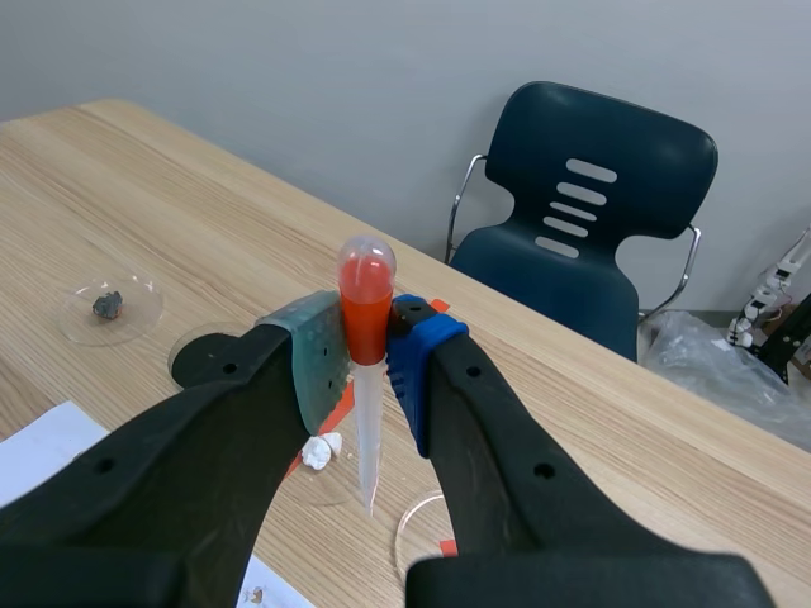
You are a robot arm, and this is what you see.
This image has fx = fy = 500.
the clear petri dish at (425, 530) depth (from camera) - 377 mm
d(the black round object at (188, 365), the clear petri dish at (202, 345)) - 27 mm
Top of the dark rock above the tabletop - 22 mm
